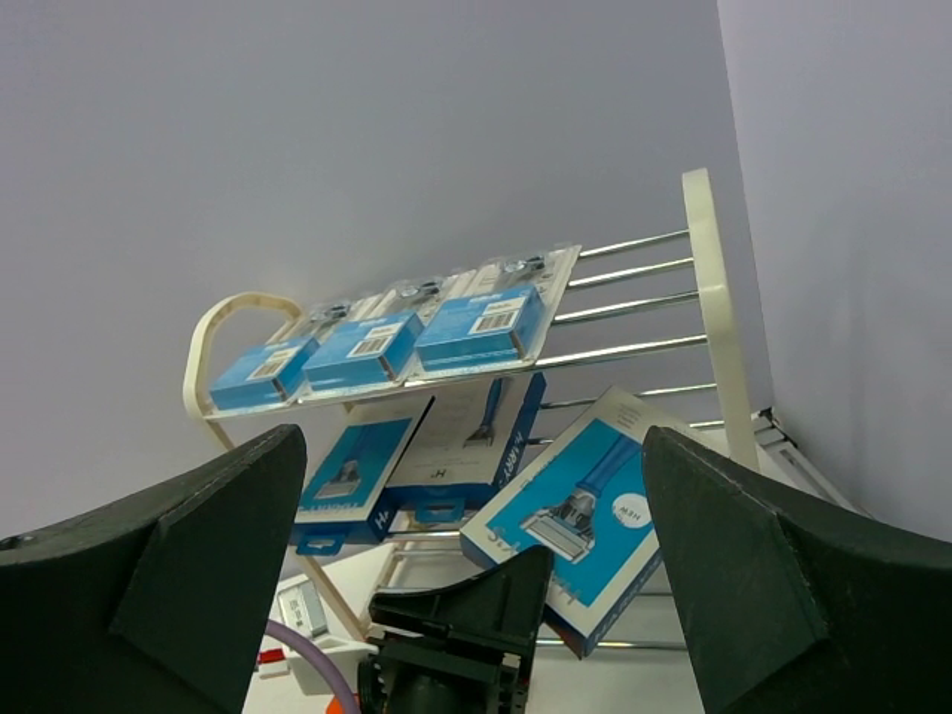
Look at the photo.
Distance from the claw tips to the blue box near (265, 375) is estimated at 0.377 m.
